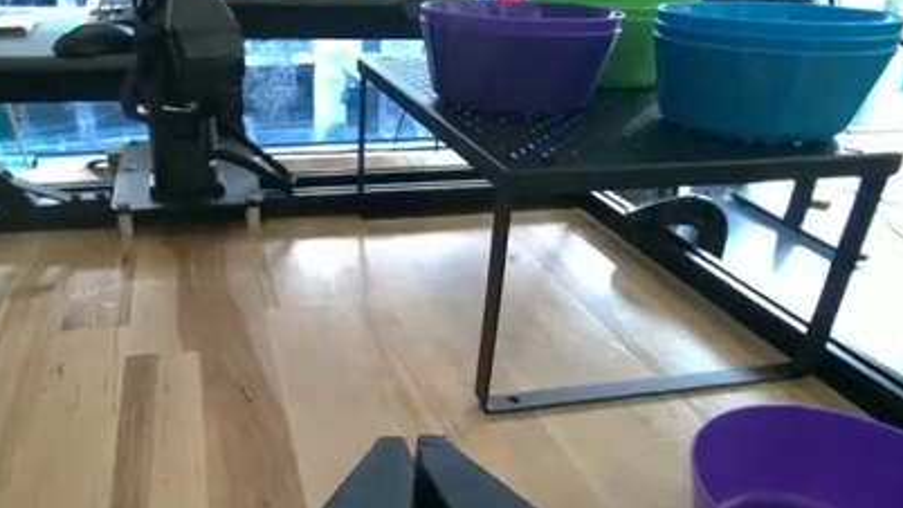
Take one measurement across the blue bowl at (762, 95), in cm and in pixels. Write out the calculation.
Physical size ~ 4.5 cm
Edge pixels: (771, 143), (775, 53)
Size in the image = sqrt((775 - 771)**2 + (143 - 53)**2) = 90 px
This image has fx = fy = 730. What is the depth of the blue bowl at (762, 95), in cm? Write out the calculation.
Distance = focal length * physical size / size in the image = 730 * 4.5 / 90 = 36.5 cm
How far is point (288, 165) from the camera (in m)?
0.737
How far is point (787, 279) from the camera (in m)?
0.514
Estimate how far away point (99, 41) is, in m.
0.994
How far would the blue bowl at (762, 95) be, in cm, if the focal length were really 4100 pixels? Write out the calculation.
Distance = focal length * physical size / size in the image = 4100 * 4.5 / 90 = 205.0 cm
